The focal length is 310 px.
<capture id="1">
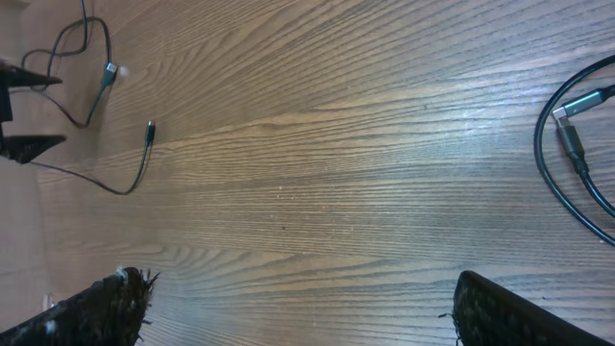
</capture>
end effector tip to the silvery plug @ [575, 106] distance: 0.249 m
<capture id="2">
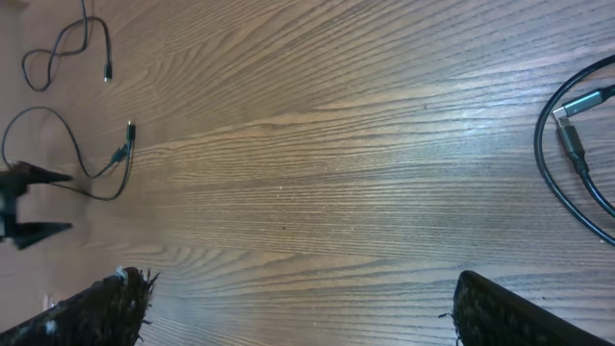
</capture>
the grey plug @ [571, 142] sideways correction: Right by 0.189 m
